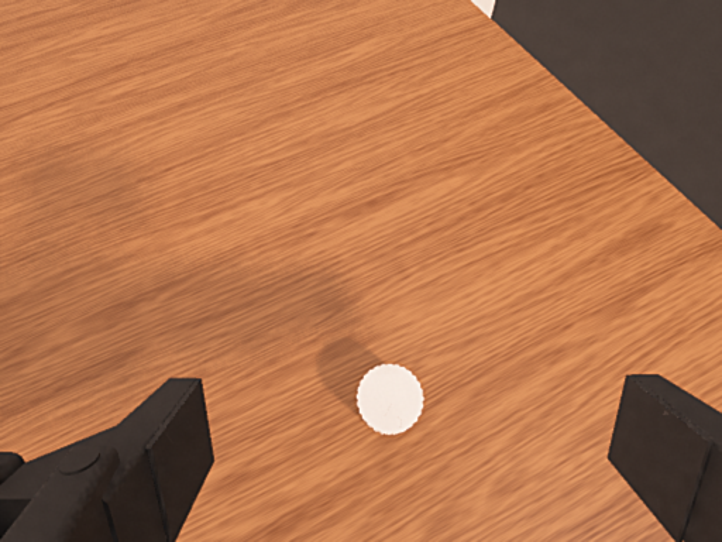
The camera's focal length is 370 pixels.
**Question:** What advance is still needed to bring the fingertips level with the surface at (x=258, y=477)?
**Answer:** 2.3 inches

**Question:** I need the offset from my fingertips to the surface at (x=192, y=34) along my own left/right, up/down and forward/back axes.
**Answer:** left by 5.6 inches, up by 5.7 inches, forward by 10.2 inches

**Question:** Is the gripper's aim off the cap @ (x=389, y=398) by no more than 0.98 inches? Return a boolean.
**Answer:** false

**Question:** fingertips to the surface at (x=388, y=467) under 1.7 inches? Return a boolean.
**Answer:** false

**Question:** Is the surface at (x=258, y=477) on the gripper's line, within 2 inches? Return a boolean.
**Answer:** false

